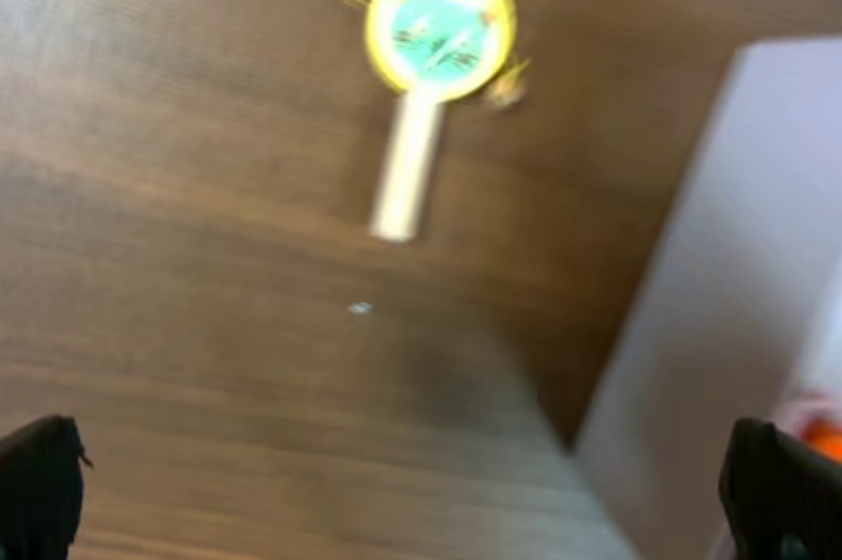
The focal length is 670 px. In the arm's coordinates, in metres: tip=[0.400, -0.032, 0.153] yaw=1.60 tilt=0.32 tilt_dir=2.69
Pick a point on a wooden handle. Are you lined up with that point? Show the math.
Wooden handle: at (402, 184)
Spot straight below the gripper: (340, 226)
Gap right in the image ≈ 0.022 m
Gap up in the image ≈ 0.018 m
Image right, in the arm's axes = (cos(yaw), sin(yaw)) = (cos(1.60), sin(1.60)) = (-0.029, 1.000)
Image up, in the arm's axes = (-sin(yaw), cos(yaw)) = (-1.000, -0.029)
Move = gap right × image right + gap up × image up = 0.022 × (-0.029, 1.000) + 0.018 × (-1.000, -0.029) = (-0.019, 0.021) m
Target = tip + move = (0.400, -0.032) + (-0.019, 0.021) = (0.381, -0.011) m
Distance to move = √((-0.019)² + 0.021²) = 0.028 m
Lined up (within 0.02 m)? 0.028 ≥ 0.02, so no
